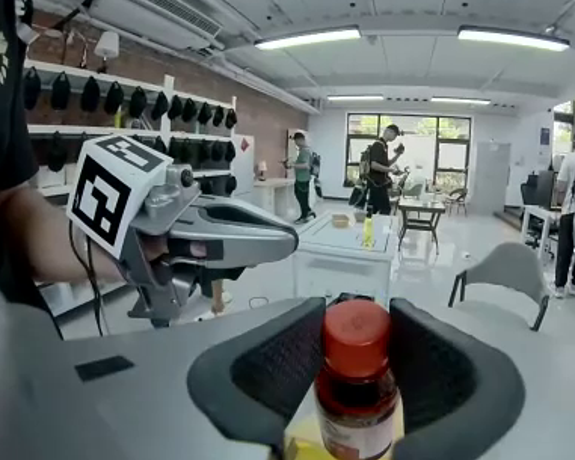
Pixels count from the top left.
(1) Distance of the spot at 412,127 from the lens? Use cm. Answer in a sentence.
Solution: The estimated depth of the spot at 412,127 from the camera is 405.1 cm.
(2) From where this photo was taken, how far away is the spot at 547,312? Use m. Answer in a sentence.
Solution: Along the camera's viewing axis, the spot at 547,312 is 1.183 m out.
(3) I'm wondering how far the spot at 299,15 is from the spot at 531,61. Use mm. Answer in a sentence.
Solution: The real-world distance between the spot at 531,61 and the spot at 299,15 is approximately 3245 mm.
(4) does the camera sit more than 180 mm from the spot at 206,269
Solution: yes
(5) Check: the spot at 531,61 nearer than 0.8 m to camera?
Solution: no
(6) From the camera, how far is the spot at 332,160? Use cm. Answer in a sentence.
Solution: The camera sees the spot at 332,160 at a depth of 497.6 cm.
